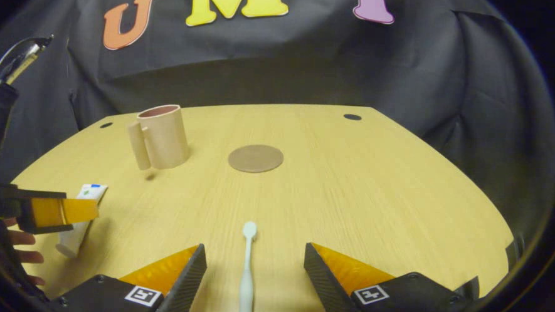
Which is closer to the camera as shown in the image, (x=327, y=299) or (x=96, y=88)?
(x=327, y=299)

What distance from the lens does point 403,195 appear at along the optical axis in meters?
0.224

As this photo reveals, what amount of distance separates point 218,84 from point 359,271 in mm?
661

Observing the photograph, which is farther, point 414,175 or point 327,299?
point 414,175

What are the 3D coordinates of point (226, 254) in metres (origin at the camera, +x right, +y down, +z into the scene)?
(-0.042, 0.098, 0.153)

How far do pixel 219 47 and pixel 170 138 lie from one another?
1.512ft

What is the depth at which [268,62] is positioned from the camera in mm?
562

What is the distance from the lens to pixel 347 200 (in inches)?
8.73

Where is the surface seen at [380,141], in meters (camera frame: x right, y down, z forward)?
(0.215, -0.033, 0.377)

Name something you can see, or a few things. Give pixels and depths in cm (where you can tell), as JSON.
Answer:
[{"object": "pale toothbrush", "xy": [246, 297], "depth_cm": 11.0}, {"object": "tube", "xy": [81, 228]}, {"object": "cup", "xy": [162, 136], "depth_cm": 25.1}]

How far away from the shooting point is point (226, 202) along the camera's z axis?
21.7cm

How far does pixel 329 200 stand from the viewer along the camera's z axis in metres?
0.222

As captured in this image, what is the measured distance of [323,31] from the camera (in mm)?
492

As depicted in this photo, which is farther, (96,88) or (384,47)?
(96,88)

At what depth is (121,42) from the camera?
20.10 inches

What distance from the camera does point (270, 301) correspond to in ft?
0.370

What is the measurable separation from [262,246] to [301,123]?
1.164ft

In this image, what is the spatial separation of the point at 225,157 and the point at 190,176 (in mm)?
71
